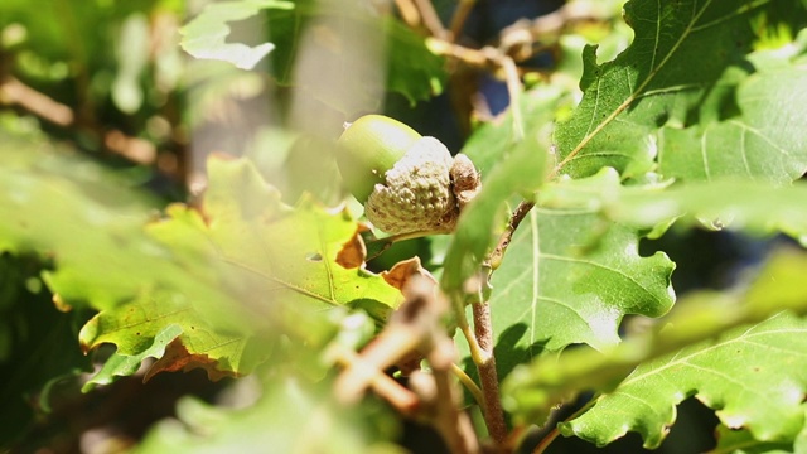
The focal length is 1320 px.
Which sits further from the lens, the green oak leaf at (242, 279) or the scaly acorn cap at (416, 192)?
the scaly acorn cap
How much larger is the depth of the surface at (370, 38) than that of the lobed leaf at (499, 182)? Use centimetres.
12.9 cm
Judging by depth only, is the thin branch at (489, 375) nearer to the viewer than the surface at (748, 157)?
yes
Tell me which of the surface at (760, 86) and the surface at (162, 304) is more distant from the lens.
the surface at (760, 86)
how far between the green oak leaf at (242, 279) and the scaly acorn cap at (416, 192)
Use centimetres.
5.1 cm
how far is the thin branch at (489, 375) from the lobed leaf at (499, 182) in real life
Use centimetres.
4.4 cm
Calculate the distance from the surface at (370, 38) to the surface at (162, 304). Use centimetres.
11.8 cm
